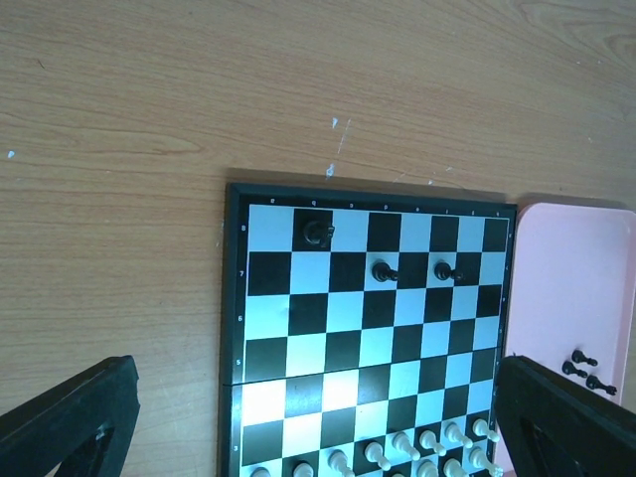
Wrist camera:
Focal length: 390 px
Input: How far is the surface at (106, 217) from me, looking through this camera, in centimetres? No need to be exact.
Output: About 25 centimetres
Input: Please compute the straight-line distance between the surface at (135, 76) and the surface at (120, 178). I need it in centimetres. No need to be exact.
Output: About 7 centimetres
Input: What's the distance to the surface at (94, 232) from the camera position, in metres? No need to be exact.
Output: About 0.24 metres
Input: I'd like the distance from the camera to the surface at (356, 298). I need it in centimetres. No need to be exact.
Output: About 31 centimetres
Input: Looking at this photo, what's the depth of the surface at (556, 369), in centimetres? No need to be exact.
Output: About 45 centimetres
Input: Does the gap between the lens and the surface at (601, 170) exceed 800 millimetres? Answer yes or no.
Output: No
